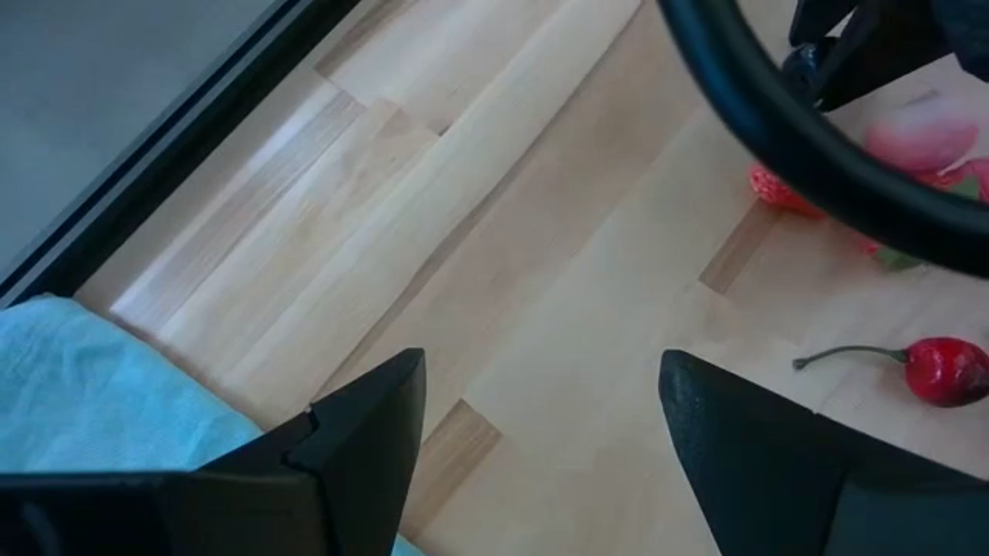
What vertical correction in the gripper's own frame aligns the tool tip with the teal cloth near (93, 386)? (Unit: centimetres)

down: 6.3

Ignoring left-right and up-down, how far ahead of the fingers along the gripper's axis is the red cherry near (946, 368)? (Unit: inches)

1.8

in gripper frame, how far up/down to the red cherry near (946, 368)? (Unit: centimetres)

down: 2.6

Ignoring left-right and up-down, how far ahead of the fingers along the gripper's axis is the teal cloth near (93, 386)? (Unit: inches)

3.7

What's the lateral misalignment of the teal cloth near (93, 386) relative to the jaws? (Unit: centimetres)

left: 19.0

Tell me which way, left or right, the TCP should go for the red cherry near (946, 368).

right

